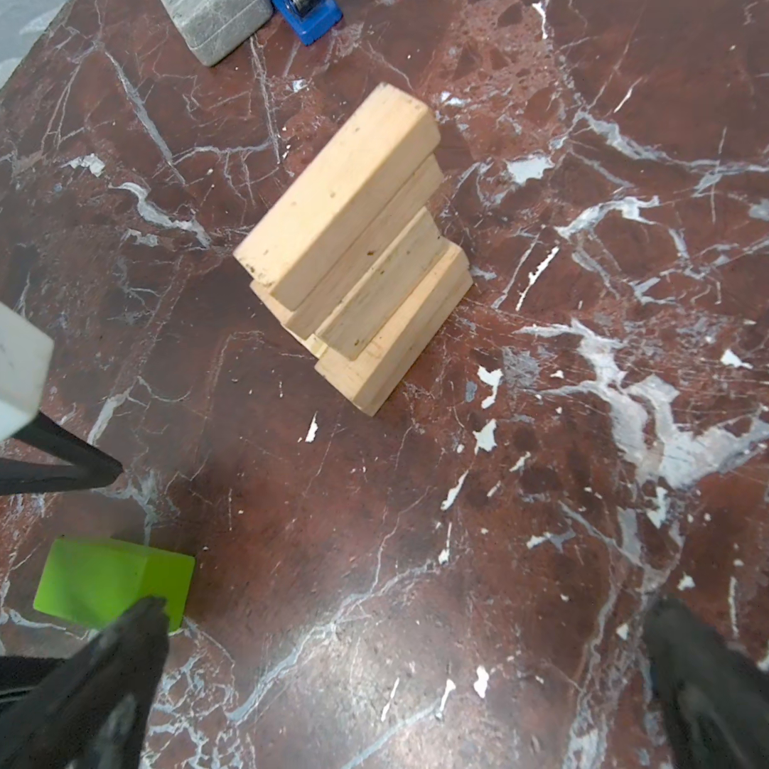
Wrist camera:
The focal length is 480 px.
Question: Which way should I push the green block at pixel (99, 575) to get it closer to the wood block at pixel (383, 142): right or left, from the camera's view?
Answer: Right.

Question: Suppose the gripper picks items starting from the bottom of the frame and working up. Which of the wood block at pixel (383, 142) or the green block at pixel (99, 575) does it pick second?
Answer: The wood block.

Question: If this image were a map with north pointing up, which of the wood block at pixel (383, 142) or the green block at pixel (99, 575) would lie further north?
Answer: The wood block.

